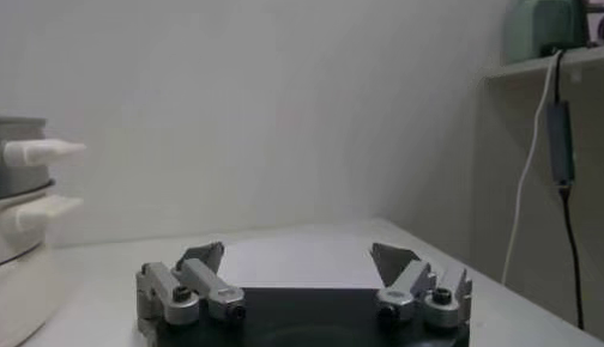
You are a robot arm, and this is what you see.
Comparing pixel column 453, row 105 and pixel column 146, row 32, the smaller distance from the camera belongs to pixel column 146, row 32.
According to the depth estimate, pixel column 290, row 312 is 153 mm from the camera.
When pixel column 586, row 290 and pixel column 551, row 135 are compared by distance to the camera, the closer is pixel column 551, row 135.
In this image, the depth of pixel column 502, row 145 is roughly 873 mm.
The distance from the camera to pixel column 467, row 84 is 834 mm.
